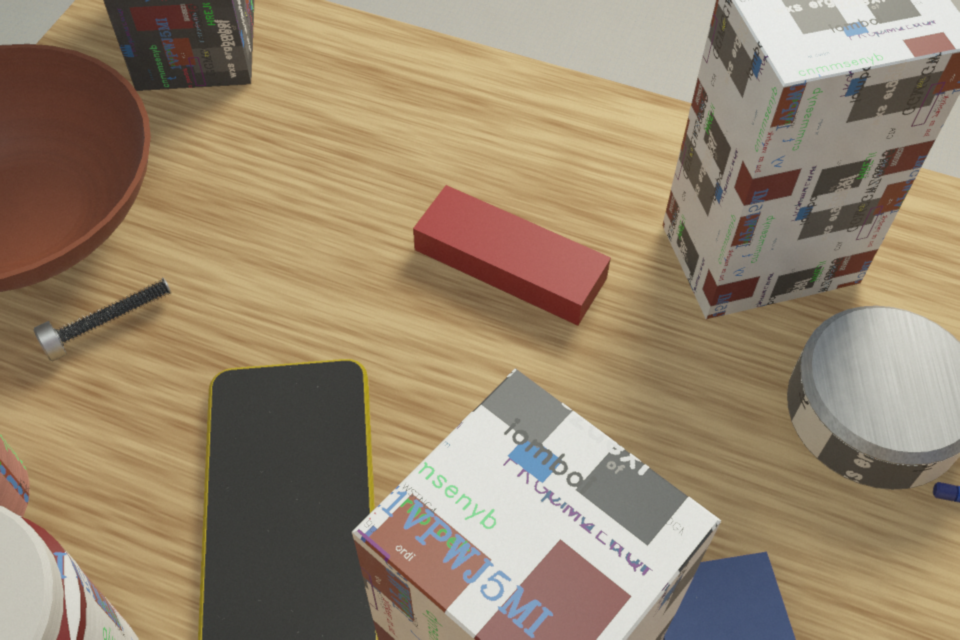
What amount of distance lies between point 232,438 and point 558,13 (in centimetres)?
153.2

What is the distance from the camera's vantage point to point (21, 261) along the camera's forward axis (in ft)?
1.86

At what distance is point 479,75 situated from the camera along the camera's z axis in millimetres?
652

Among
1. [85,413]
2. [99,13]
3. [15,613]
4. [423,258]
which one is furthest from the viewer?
[99,13]

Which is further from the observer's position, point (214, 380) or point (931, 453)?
point (214, 380)

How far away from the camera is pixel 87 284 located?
1.856ft

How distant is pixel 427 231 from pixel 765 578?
238 millimetres

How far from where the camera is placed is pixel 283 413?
515mm

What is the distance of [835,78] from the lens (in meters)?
0.42

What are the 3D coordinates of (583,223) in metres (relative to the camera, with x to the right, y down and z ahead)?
(0.057, -0.053, 0.590)

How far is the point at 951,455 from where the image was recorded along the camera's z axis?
0.48m

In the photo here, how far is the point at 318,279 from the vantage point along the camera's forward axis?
1.865ft

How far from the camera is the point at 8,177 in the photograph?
1.969 ft

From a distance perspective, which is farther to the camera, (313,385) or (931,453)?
(313,385)

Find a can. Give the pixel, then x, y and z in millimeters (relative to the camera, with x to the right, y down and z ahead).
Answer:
(879, 397), at (182, 35, 492)

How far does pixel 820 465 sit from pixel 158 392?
32.2 cm

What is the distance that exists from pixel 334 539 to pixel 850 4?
31.7 cm

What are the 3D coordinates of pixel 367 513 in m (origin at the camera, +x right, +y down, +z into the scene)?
(-0.051, 0.087, 0.487)
